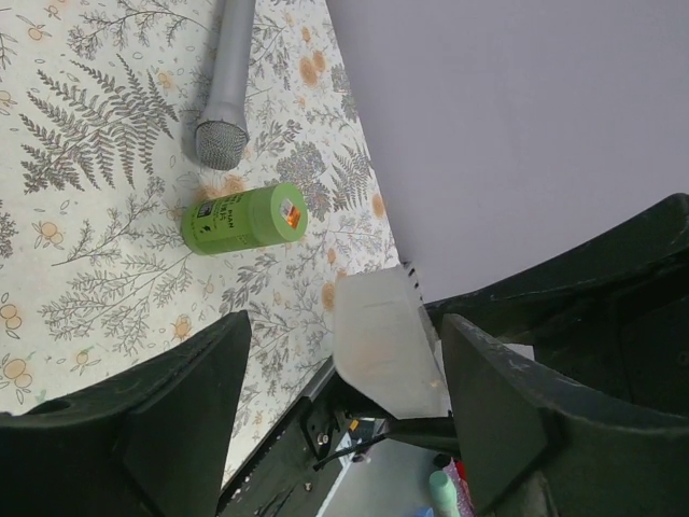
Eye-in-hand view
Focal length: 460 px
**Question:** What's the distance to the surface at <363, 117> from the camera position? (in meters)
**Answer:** Looks like 0.785 meters.

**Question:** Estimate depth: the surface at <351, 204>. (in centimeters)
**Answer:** The depth is 69.2 centimeters.

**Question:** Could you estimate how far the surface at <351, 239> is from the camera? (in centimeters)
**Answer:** The depth is 68.1 centimeters.

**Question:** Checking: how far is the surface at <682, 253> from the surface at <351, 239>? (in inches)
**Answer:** Close to 21.3 inches.

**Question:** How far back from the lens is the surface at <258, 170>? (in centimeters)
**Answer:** That's 52.1 centimeters.

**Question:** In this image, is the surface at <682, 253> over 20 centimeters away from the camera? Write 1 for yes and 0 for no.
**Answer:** 0

